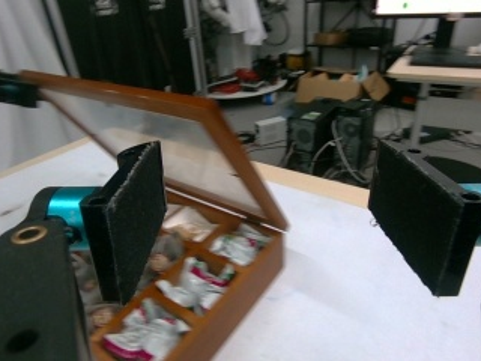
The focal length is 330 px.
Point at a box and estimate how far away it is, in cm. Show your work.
Position in the image: (326, 81)
Opposite edges: (297, 86), (384, 82)
Size in pixels = √((384 − 297)² + (86 − 82)²) = 87 px
Physical size ≈ 67.7 cm
Depth = focal length × physical size / size in pixels = 330 × 67.7 / 87 = 256.8 cm
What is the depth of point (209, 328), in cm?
26.6
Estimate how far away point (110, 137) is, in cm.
36.7
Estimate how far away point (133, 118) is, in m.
0.273
